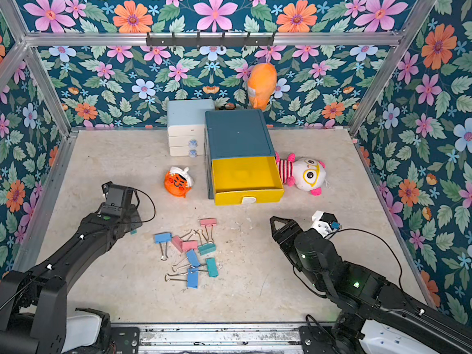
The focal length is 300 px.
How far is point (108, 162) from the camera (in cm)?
112.8
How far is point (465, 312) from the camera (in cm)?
76.5
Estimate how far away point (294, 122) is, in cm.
125.3
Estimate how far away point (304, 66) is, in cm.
104.7
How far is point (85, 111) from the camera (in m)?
1.21
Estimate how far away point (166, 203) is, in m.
1.01
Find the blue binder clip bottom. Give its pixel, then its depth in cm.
(193, 274), 84.5 cm
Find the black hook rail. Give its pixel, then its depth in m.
(248, 40), 0.941 m
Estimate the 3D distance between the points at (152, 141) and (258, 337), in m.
0.74
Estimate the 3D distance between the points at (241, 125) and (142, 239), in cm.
46.9
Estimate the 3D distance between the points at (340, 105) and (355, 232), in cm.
63.7
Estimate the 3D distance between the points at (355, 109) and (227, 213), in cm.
68.3
